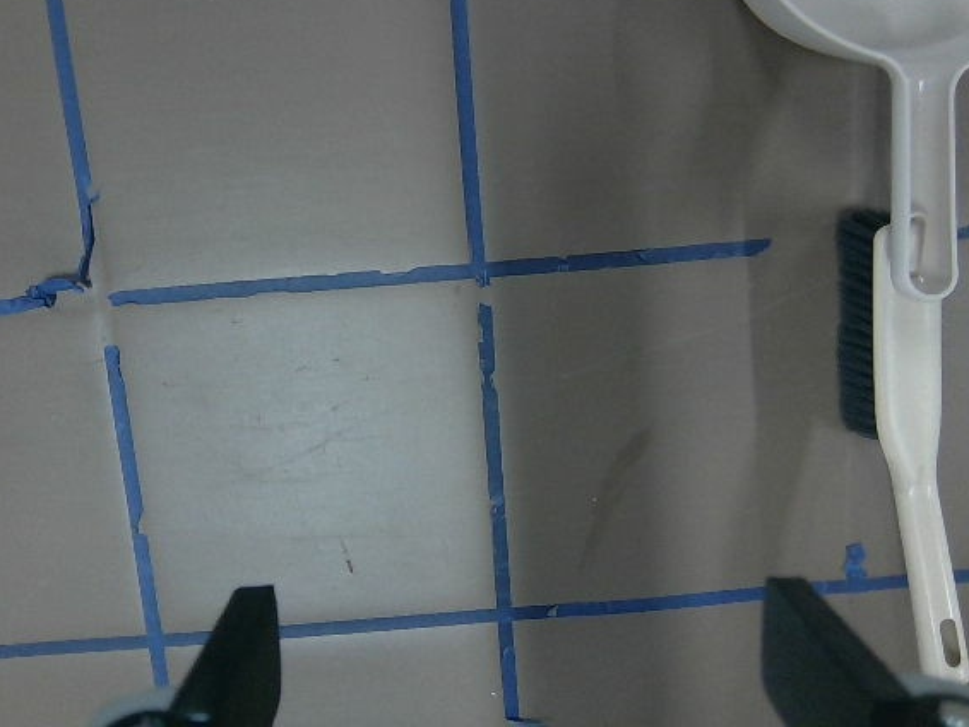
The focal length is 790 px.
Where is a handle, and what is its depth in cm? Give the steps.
Location: (921, 163)
Edge pixels: (925, 69), (925, 298)
Size in pixels = 298 − 69 = 229 px
Physical size ≈ 12.3 cm
Distance = focal length × physical size ÷ size in pixels = 790 × 12.3 ÷ 229 = 42.4 cm
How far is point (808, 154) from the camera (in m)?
0.494
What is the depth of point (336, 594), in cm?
54.1
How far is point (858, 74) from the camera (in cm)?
48.6
